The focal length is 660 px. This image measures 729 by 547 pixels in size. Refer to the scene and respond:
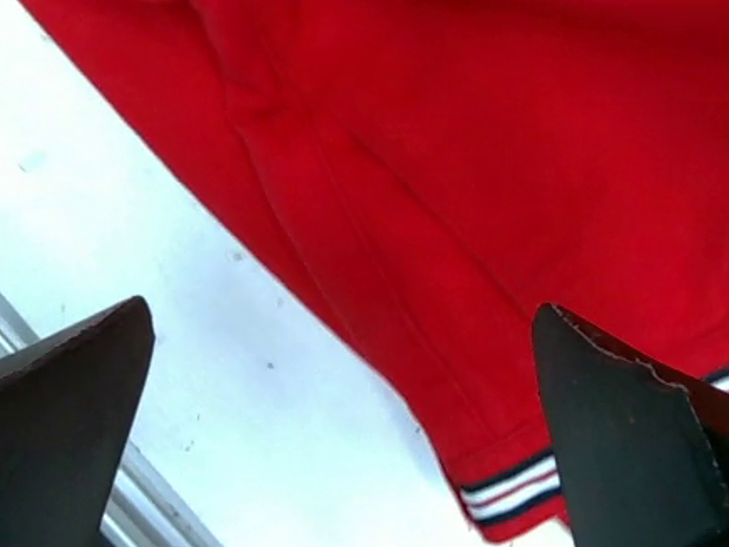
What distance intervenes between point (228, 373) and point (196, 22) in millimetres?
149

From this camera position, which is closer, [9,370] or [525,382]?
[9,370]

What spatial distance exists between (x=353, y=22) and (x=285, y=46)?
0.026 metres

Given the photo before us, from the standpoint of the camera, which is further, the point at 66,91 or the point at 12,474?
the point at 66,91

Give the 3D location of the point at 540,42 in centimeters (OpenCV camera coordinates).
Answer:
(5.8, -7.6, 21.3)

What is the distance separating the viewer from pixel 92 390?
0.119 meters

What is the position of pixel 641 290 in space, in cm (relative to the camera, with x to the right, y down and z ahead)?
(9.5, 0.6, 22.5)

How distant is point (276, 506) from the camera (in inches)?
12.53

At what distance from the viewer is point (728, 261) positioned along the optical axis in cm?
21.7

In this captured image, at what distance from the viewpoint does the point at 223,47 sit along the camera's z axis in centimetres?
22.7

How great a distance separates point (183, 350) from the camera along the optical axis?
0.294m

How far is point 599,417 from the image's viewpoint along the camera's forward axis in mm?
109

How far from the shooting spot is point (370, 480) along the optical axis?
305mm

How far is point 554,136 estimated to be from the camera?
22.2 centimetres

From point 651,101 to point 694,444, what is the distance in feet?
0.545

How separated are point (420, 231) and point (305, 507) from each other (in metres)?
0.158

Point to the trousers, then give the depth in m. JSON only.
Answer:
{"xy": [535, 35], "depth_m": 0.212}

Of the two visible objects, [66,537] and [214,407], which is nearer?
[66,537]
